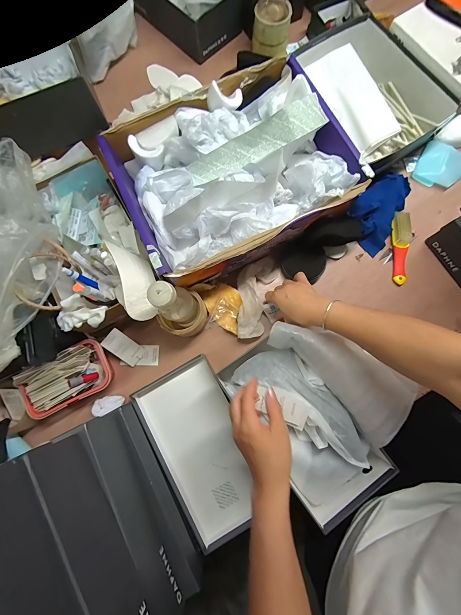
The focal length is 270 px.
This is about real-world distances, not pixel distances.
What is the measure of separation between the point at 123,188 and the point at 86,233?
16.2cm

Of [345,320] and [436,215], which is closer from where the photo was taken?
[345,320]

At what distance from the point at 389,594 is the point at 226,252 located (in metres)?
0.436

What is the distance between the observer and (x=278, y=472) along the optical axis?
1.093 feet

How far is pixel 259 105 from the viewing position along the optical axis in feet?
1.744

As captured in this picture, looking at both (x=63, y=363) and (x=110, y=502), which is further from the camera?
(x=63, y=363)

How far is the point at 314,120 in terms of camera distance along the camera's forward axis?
444 mm

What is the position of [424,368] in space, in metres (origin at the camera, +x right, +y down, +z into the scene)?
(0.237, 0.074, 0.326)

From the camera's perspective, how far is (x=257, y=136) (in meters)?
0.454

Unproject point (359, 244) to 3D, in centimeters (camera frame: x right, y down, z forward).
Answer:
(28.9, -14.2, 59.6)

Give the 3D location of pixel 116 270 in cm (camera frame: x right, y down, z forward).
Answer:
(-19.3, -6.2, 44.9)

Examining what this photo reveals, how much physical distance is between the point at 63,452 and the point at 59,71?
0.619 meters

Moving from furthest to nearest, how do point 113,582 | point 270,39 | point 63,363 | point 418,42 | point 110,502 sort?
point 270,39 → point 418,42 → point 63,363 → point 110,502 → point 113,582

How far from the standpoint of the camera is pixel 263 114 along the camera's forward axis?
53.8 centimetres

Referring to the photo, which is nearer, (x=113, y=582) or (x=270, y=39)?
(x=113, y=582)

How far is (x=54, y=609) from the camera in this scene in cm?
22.3

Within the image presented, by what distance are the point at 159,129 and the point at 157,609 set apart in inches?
28.81

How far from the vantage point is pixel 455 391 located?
30.2 cm

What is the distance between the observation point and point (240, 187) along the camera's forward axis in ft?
1.389

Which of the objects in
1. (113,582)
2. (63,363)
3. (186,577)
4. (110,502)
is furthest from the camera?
(63,363)

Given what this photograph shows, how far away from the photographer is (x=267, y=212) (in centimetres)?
49.2

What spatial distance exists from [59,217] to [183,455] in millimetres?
544

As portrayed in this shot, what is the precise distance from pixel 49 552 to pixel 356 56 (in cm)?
96.0
